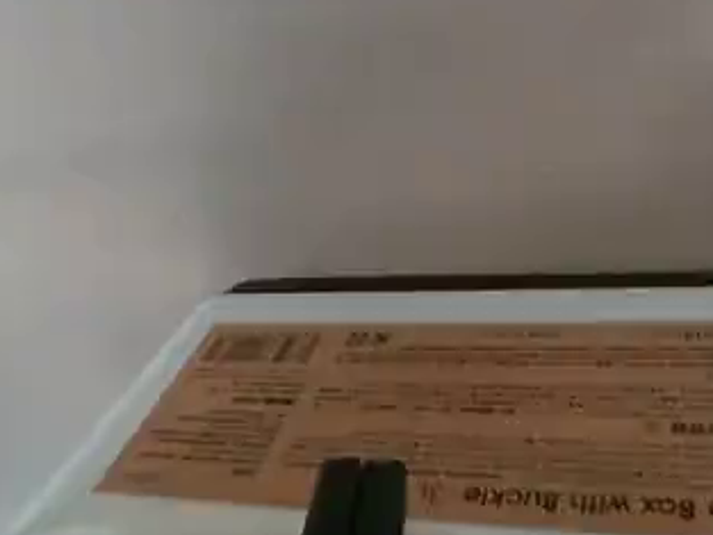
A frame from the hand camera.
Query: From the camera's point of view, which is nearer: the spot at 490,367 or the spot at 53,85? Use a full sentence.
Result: Weighing the spot at 490,367 against the spot at 53,85 for camera distance, the nearer is the spot at 490,367.
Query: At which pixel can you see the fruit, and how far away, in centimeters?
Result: I can't spot any fruit.
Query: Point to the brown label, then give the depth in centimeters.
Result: 506,426, 18.2 centimetres
